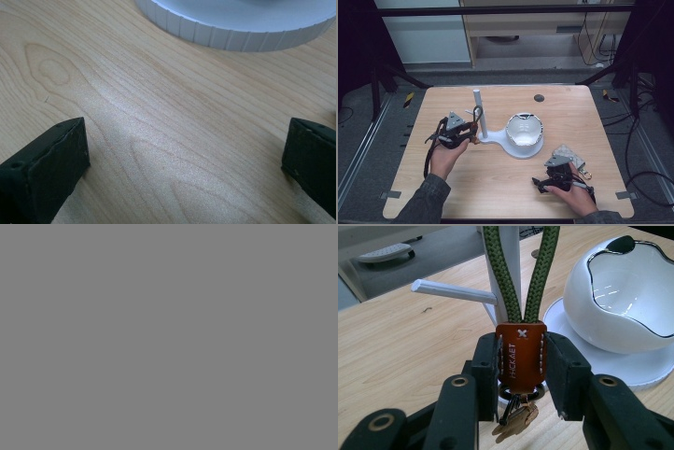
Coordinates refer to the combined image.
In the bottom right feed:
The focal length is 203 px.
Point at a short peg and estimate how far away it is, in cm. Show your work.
Location: (453, 292)
Edges: (412, 284), (495, 298)
Apparent size = sqrt((495 - 412)^2 + (298 - 284)^2) = 84 px
Actual size: about 4.9 cm
Distance from the camera = focal length * actual size / apparent size = 203 * 4.9 / 84 = 11.8 cm
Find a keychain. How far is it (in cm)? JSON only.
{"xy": [521, 356], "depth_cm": 9.5}
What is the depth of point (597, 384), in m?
0.068
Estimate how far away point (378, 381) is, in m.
0.260
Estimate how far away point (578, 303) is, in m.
0.208
